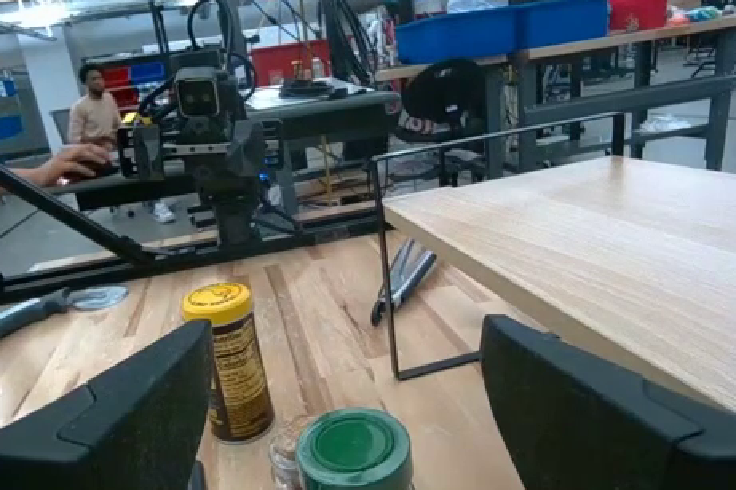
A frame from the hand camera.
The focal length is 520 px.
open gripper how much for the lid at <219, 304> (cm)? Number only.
4.5
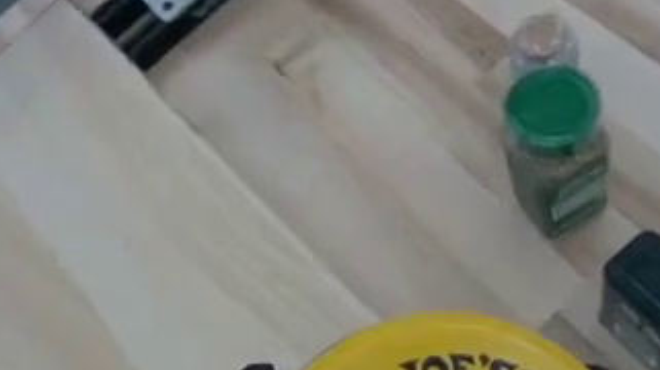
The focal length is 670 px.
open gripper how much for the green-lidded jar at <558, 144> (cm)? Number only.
4.8
